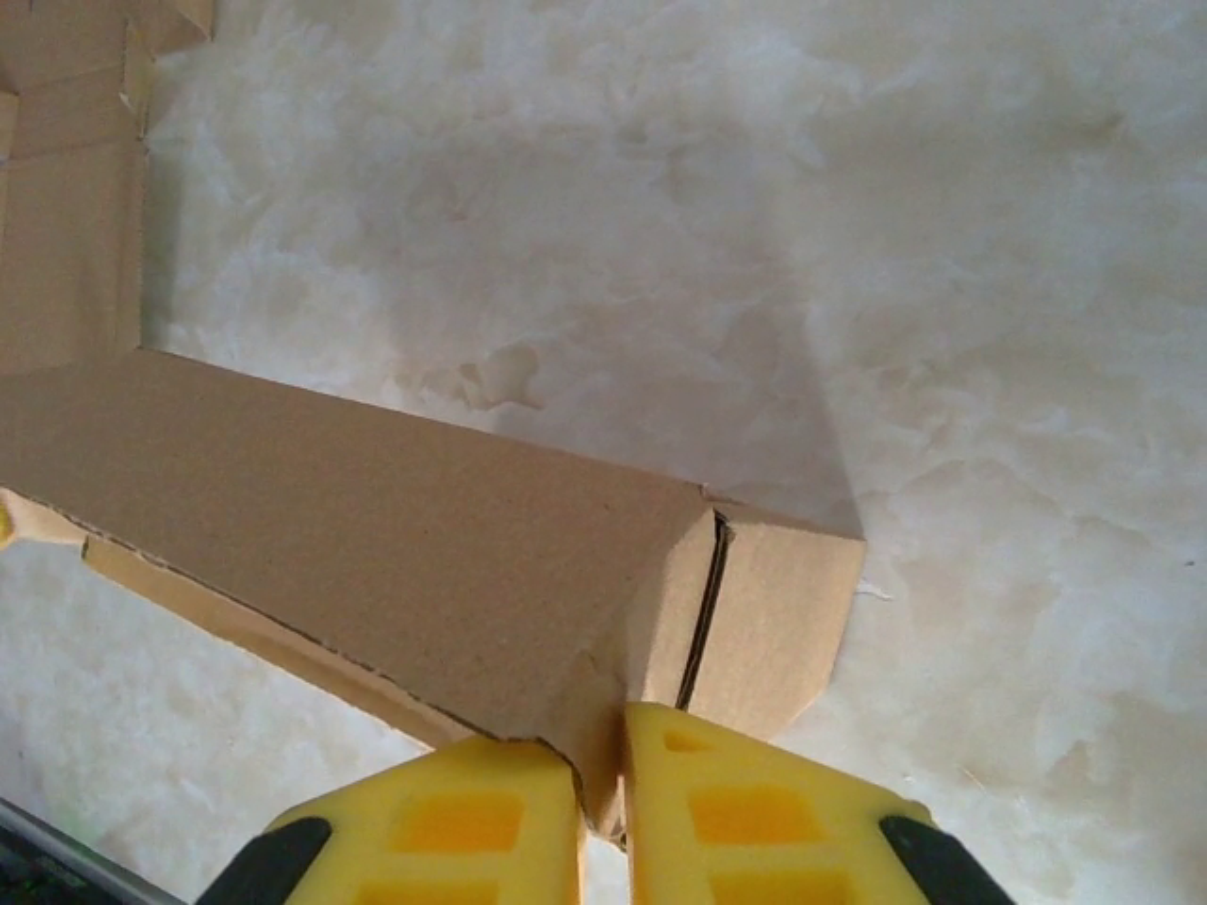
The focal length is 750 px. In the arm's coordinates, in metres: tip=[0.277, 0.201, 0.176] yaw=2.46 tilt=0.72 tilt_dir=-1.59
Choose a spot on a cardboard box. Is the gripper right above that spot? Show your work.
Cardboard box: at (462, 579)
Spot straight below the gripper: (844, 614)
Error right in the picture ≈ -0.014 m
Error up in the picture ≈ 0.020 m
Picture right, in the arm's axes = (cos(yaw), sin(yaw)) = (cos(2.46), sin(2.46)) = (-0.777, 0.630)
Picture up, in the arm's axes = (-sin(yaw), cos(yaw)) = (-0.630, -0.777)
Move = error right × picture right + error up × picture up = -0.014 × (-0.777, 0.630) + 0.020 × (-0.630, -0.777) = (-0.002, -0.024) m
New position = tip + move = (0.277, 0.201) + (-0.002, -0.024) = (0.275, 0.177) m
Length of the move = √((-0.002)² + (-0.024)²) = 0.024 m
Lined up (within 0.02 m)? 0.024 ≥ 0.02, so no
